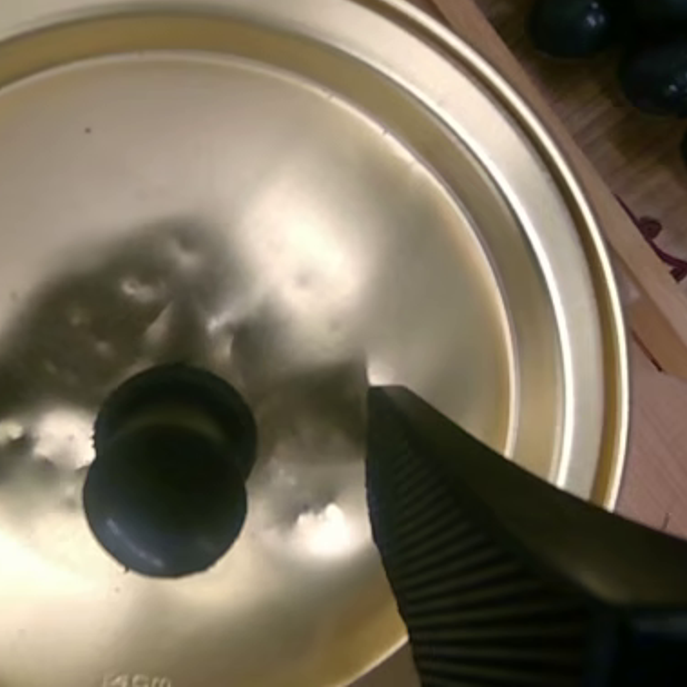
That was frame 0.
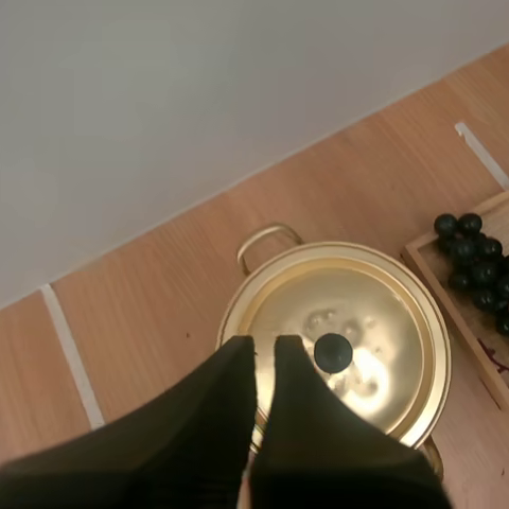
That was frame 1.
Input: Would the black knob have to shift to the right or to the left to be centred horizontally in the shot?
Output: left
